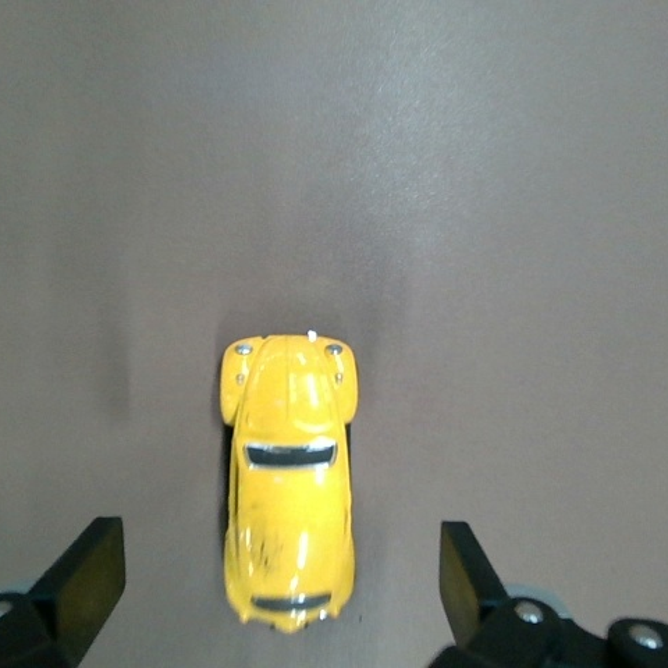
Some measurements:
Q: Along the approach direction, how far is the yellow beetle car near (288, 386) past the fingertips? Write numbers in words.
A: Eleven millimetres.
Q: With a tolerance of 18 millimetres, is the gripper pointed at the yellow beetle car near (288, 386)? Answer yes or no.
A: No.
